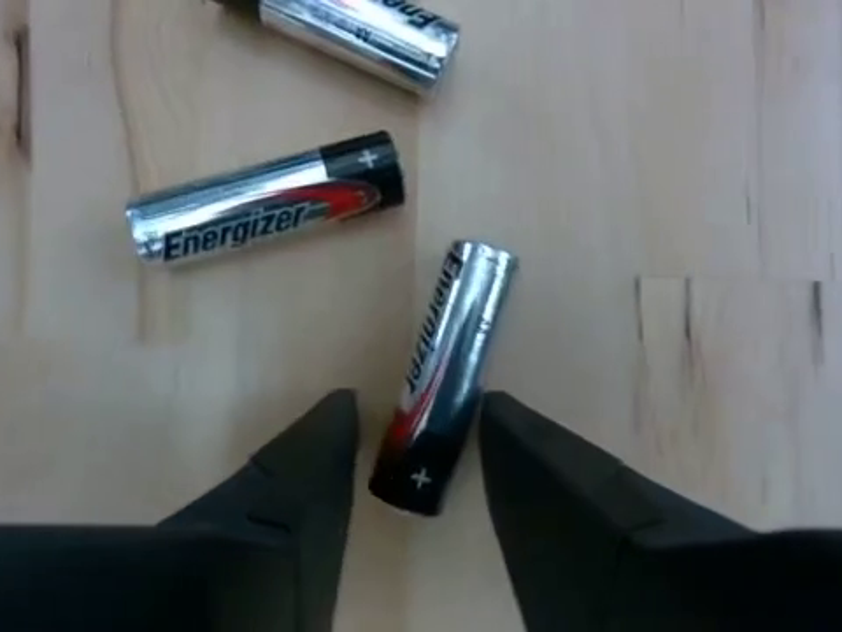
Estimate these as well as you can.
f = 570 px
longest extent of the silvery battery (inches): 1.9
width of the silvery battery in scene (inches): 0.5
depth to the silvery battery (inches): 3.8
